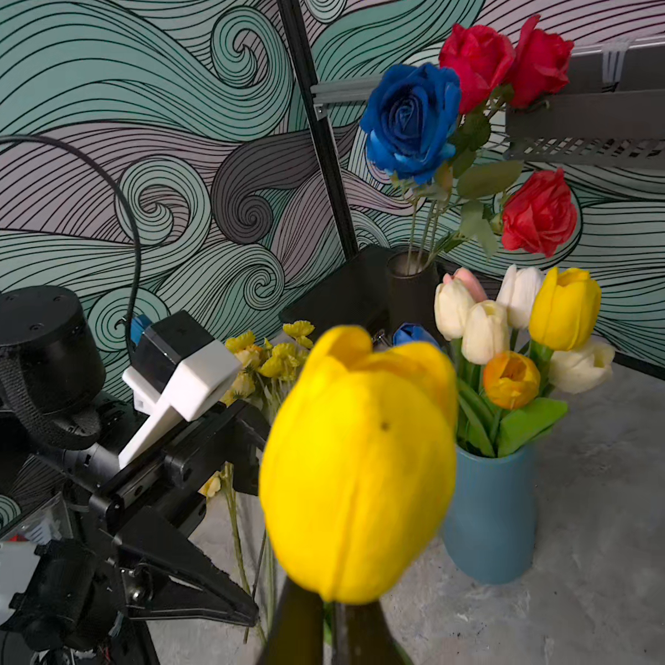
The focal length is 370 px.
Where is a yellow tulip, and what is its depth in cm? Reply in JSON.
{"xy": [344, 555], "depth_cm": 6.3}
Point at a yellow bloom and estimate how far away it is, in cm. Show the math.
Location: (511, 375)
Endpoints: (511, 351), (511, 409)
Size in pixels = 409 - 351 = 58 px
Real size: about 3.6 cm
Distance from the camera = focal length * real size / size in pixels = 370 * 3.6 / 58 = 23.0 cm
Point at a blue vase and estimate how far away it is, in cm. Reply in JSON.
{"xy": [489, 525], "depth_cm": 34.8}
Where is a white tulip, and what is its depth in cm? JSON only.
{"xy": [485, 340], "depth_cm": 25.5}
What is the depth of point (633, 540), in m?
0.417
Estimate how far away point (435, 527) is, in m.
0.070
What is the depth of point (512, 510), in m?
0.339
